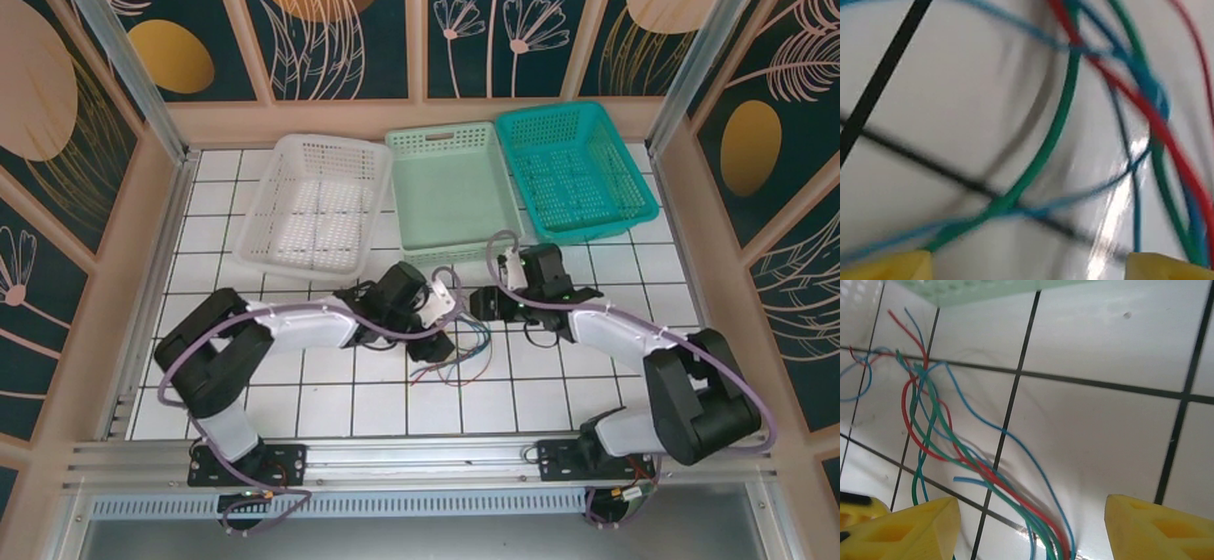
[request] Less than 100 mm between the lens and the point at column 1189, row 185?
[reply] no
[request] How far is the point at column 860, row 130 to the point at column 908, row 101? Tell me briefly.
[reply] It's about 13 mm.
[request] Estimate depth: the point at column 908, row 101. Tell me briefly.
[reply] Roughly 135 mm.
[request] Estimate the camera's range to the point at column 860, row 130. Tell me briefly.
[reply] Approximately 130 mm.
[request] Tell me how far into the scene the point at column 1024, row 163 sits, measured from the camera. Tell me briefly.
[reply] It's roughly 142 mm from the lens.
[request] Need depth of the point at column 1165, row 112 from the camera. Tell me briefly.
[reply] Its depth is about 153 mm.
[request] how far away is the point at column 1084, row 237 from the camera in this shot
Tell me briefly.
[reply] The depth is 145 mm.
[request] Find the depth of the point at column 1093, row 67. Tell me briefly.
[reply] Maybe 151 mm.
